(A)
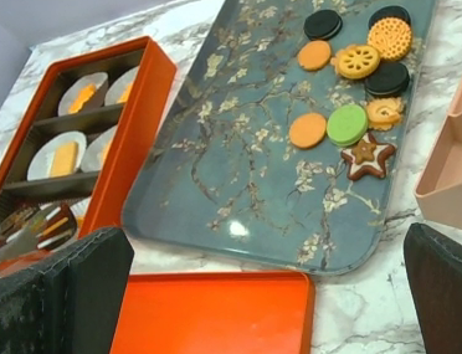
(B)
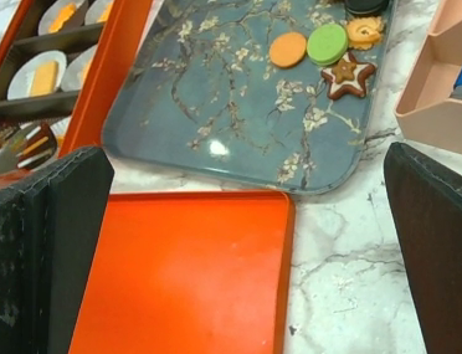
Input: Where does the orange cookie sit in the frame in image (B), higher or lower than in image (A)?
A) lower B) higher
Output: B)
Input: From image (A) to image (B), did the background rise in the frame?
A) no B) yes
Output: B)
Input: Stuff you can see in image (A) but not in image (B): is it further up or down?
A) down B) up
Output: B)
